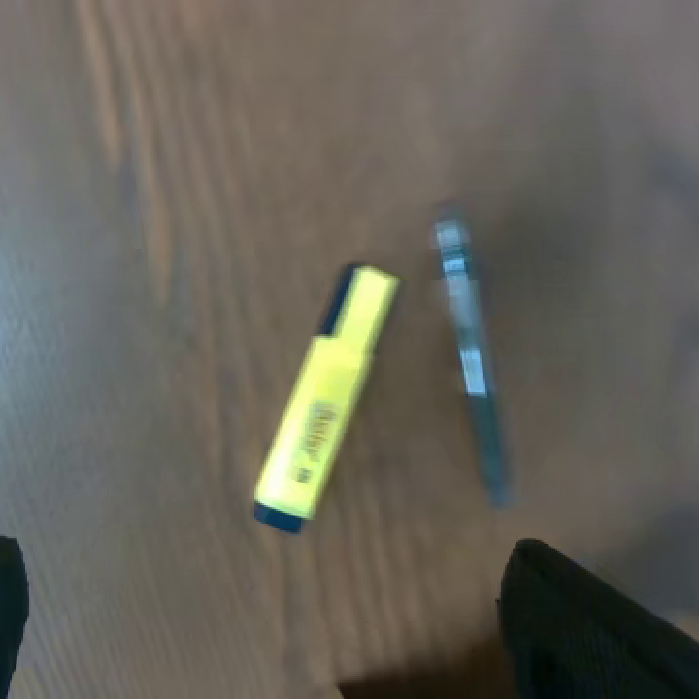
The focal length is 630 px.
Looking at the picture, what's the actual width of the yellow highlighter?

2.5 cm

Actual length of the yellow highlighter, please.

11.8 cm

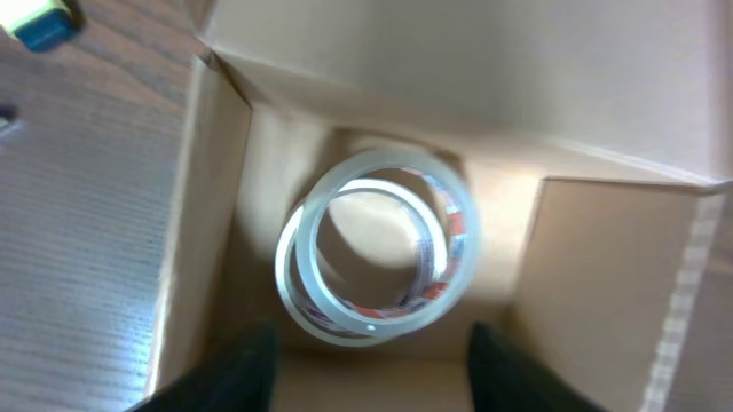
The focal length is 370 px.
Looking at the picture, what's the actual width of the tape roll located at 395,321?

9.6 cm

